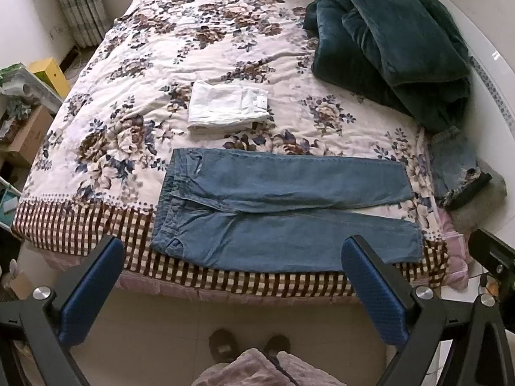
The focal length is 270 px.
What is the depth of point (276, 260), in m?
0.76
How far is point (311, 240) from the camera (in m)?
0.80
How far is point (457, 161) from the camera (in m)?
0.78
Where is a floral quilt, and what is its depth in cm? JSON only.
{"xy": [154, 57], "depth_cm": 135.5}
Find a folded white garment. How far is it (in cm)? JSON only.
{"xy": [226, 104], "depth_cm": 106.4}
